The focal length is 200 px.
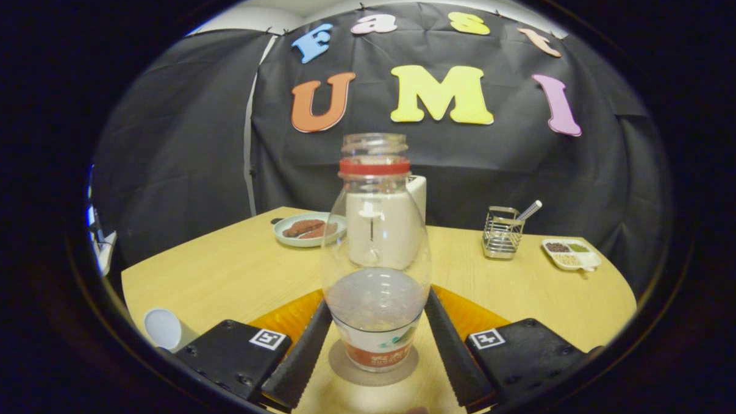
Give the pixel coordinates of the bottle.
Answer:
(375, 255)

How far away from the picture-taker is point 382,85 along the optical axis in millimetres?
626

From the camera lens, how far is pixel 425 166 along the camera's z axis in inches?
23.93

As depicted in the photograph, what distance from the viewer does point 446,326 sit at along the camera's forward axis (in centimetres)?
8.3

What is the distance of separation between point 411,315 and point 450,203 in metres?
0.56

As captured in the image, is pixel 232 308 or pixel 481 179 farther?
pixel 481 179

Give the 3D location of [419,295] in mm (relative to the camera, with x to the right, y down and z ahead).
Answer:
(29, 58, 101)

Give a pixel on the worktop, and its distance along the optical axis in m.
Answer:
[227,274], 0.340 m

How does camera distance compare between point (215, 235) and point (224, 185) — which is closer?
point (215, 235)

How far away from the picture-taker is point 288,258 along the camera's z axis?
1.365ft

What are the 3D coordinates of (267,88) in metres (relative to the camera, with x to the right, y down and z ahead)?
(-0.599, -0.797, 0.855)

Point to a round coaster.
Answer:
(349, 368)

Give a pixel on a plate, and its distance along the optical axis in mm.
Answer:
(310, 242), 456 mm

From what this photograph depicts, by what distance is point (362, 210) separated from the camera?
92 millimetres

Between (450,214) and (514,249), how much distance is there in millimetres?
297

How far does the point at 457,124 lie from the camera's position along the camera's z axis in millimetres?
543

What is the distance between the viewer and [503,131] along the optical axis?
47.9 centimetres

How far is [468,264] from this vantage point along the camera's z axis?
335 mm

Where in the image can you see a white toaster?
(418, 200)

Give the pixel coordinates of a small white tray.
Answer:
[572,253]

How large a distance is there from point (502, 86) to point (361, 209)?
749 mm

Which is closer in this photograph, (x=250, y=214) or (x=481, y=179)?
(x=481, y=179)

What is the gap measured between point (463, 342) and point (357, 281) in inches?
2.56
